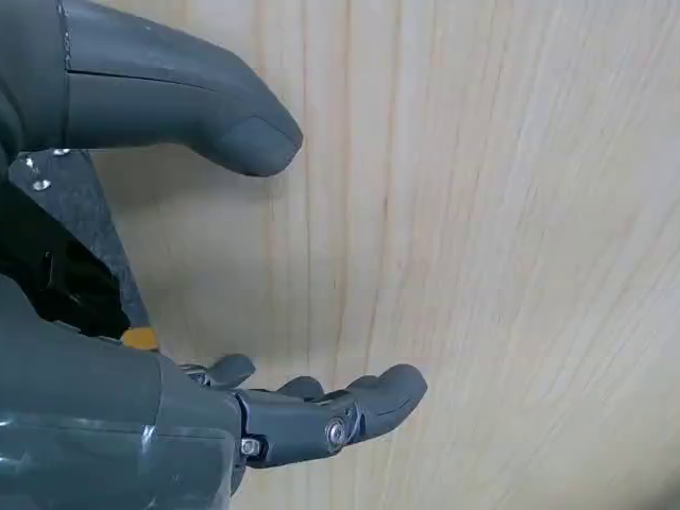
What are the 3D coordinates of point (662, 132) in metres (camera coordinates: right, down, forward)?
(0.109, -0.042, 0.164)

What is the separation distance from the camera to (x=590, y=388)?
27.5cm

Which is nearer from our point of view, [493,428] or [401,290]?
[401,290]

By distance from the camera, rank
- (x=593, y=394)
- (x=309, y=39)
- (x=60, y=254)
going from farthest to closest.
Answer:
(x=60, y=254), (x=593, y=394), (x=309, y=39)

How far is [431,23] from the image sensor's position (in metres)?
0.123

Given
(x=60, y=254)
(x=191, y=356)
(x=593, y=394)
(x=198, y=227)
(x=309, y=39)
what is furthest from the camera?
(x=60, y=254)

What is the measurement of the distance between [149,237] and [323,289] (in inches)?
2.61

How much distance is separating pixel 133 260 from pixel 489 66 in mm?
124

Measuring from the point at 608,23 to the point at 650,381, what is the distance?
0.236 m

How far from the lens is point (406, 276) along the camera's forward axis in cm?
18.1

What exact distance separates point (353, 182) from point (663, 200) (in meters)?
0.126

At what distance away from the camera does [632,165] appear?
0.171 m

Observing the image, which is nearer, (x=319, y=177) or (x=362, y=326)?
(x=319, y=177)

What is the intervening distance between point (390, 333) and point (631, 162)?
10.9cm

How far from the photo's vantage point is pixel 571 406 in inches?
11.29

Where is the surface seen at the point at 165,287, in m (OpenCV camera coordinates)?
(-0.061, 0.011, 0.157)

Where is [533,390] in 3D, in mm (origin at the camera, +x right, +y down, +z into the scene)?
(107, 75, 263)

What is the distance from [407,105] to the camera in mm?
136

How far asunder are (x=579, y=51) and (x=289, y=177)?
91 millimetres

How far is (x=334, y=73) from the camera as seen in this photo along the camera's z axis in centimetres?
12.5

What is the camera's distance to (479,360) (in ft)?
0.758

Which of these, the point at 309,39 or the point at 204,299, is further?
the point at 204,299

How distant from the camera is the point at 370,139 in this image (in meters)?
0.140
